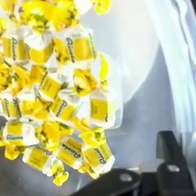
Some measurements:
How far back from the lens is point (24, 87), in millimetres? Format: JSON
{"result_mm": 213}
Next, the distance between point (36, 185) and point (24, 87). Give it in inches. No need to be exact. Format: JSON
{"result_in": 3}
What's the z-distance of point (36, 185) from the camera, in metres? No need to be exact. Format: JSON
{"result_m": 0.24}
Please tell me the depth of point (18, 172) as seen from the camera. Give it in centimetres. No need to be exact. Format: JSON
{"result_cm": 24}
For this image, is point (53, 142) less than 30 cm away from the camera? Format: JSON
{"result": true}
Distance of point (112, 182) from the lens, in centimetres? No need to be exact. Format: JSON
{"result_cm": 12}
